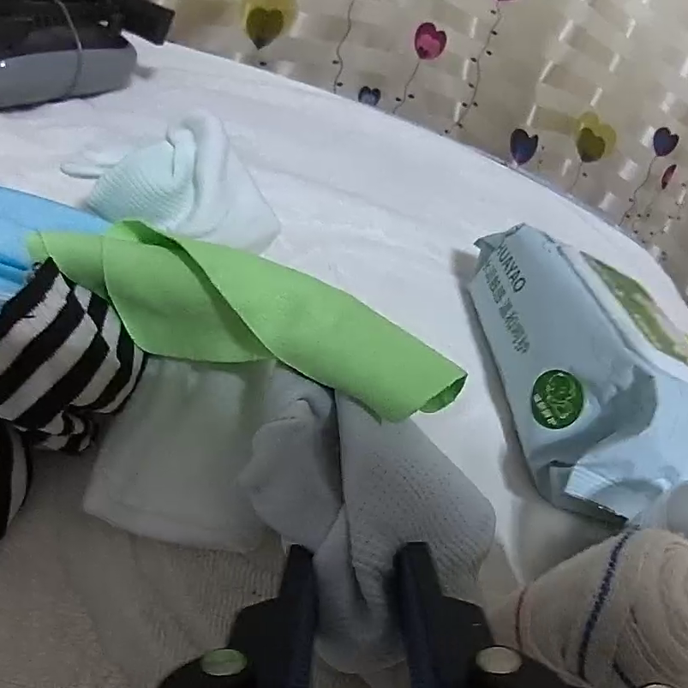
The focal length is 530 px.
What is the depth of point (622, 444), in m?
0.165
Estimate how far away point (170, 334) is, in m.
0.131
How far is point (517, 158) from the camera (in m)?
0.596
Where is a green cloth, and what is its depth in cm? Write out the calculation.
Position in the image: (205, 302)
Edges: (231, 362), (261, 257)
Apparent size = sqrt((261 - 231)^2 + (362 - 257)^2) = 109 px
True size ≈ 2.8 cm
Depth = focal length * true size / apparent size = 530 * 2.8 / 109 = 13.6 cm
